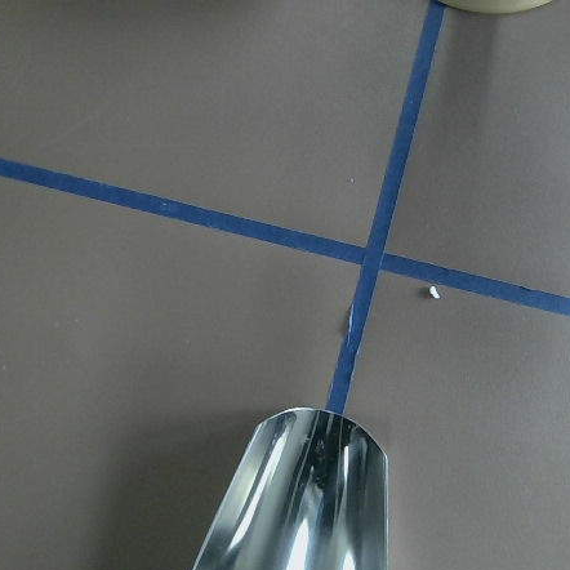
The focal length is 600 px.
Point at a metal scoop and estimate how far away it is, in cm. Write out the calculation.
Location: (293, 548)
Endpoints: (217, 513), (386, 513)
Size in the image = 386 - 217 = 169 px
Physical size: about 8.8 cm
Depth = focal length * physical size / size in the image = 600 * 8.8 / 169 = 31.2 cm
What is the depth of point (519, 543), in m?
0.323
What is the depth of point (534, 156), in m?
0.343
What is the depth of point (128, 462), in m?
0.326
